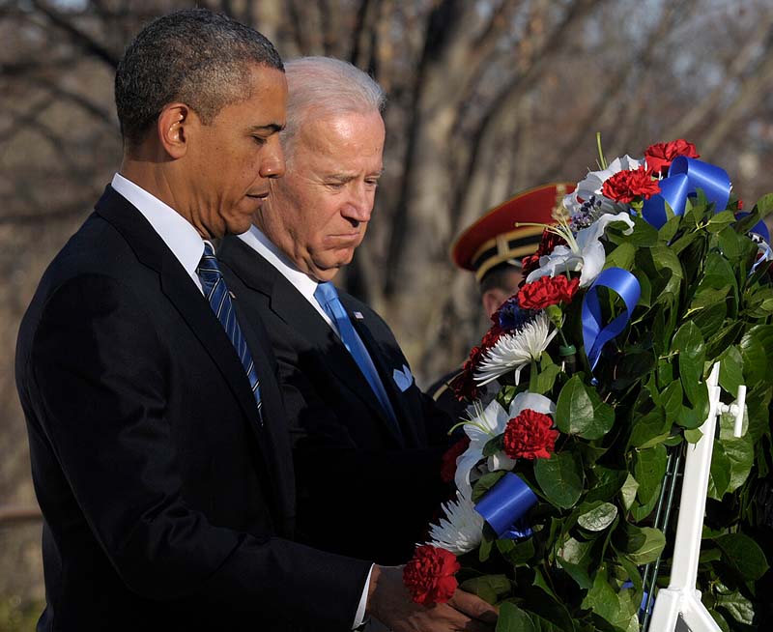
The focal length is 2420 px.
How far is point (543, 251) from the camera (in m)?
4.871
